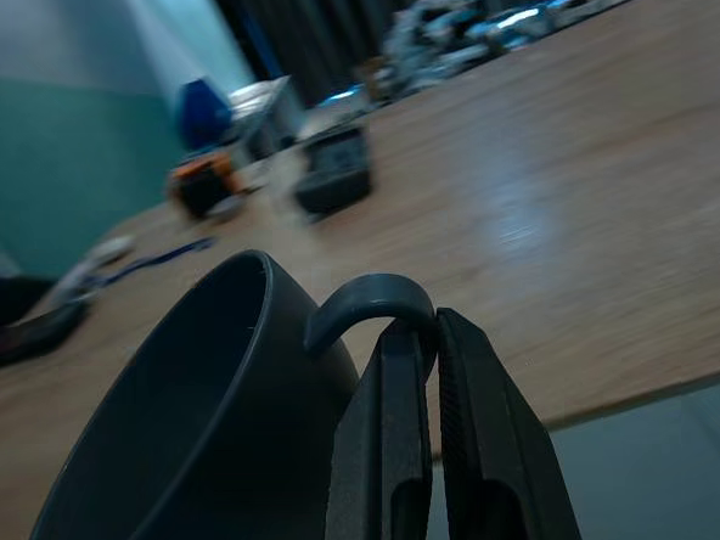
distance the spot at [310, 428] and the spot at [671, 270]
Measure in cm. 21.0 centimetres
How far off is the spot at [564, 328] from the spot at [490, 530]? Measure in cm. 18.4 centimetres
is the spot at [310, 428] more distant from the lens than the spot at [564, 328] No
